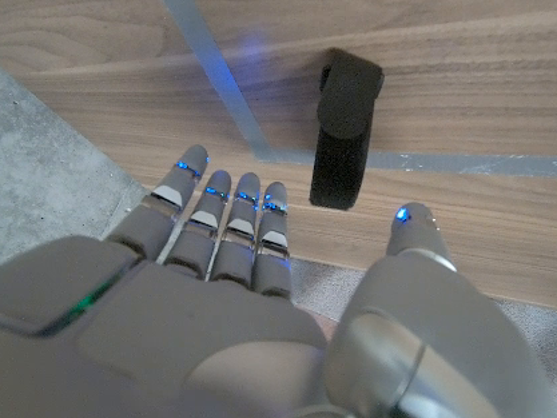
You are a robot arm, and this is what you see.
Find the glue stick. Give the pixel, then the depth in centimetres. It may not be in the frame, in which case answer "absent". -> absent
